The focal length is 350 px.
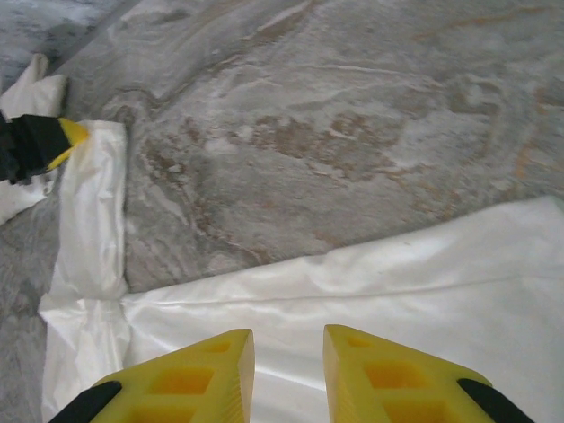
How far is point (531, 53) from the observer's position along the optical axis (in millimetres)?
173

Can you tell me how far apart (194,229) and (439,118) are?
219 millimetres

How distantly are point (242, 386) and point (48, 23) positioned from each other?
590 mm

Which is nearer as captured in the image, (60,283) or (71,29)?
(60,283)

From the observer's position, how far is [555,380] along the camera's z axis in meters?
0.16

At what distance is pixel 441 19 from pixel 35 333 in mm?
629

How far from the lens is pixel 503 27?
0.593ft

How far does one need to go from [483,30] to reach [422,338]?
172 millimetres

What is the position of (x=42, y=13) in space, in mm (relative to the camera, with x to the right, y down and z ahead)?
(-316, -261, 462)

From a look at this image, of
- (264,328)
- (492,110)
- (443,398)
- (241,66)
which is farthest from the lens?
(241,66)

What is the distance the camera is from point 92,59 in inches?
17.95

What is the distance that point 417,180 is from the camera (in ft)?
0.67

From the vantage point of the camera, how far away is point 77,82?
0.48 meters

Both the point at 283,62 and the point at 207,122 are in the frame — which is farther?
the point at 207,122

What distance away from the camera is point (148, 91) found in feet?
1.23

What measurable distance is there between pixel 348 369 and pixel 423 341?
151 mm

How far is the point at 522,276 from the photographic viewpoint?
0.560ft

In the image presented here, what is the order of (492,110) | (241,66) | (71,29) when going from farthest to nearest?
(71,29) → (241,66) → (492,110)

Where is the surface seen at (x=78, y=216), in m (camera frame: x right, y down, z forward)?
(-0.257, 0.007, 0.443)

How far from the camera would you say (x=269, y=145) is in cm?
27.1

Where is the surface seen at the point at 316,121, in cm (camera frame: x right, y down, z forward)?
(2.4, -6.3, 24.7)

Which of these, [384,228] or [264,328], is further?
[264,328]

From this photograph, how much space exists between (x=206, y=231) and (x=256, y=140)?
0.09 m
